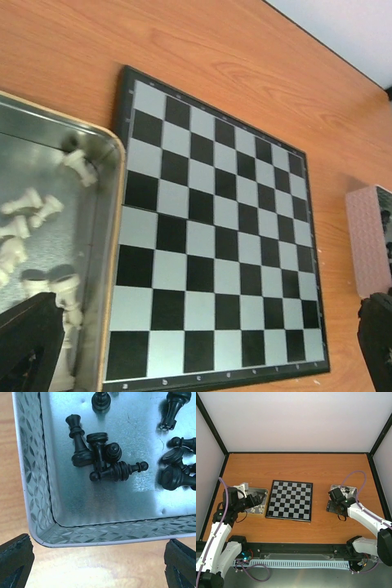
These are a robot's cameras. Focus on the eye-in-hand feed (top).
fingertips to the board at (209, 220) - 22 cm
